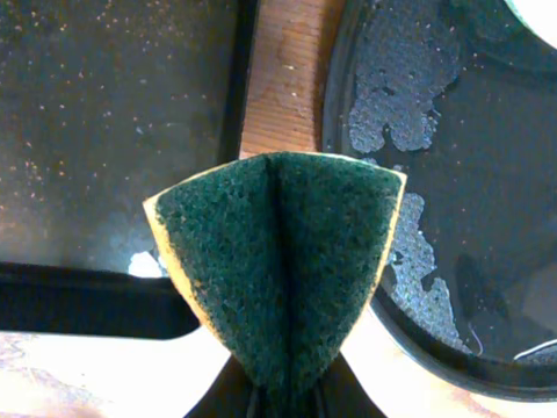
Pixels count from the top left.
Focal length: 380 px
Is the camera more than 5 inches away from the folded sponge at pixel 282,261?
no
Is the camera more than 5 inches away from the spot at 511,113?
yes
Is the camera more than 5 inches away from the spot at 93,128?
yes
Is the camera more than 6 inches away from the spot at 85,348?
yes
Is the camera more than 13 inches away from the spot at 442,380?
no
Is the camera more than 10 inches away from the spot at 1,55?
no
